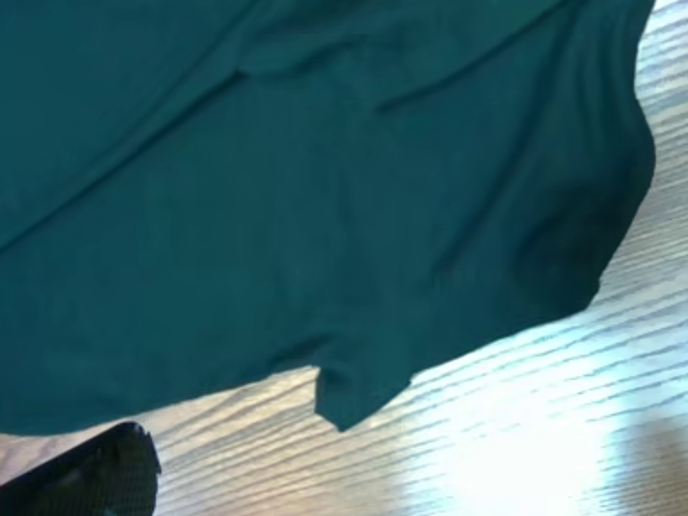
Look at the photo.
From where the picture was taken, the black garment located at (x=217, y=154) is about 361 millimeters away.
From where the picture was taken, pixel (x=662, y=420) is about 310 millimeters away.
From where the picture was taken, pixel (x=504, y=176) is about 303 millimeters away.
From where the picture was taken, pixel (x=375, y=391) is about 368 millimeters away.
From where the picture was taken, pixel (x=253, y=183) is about 358 millimeters away.
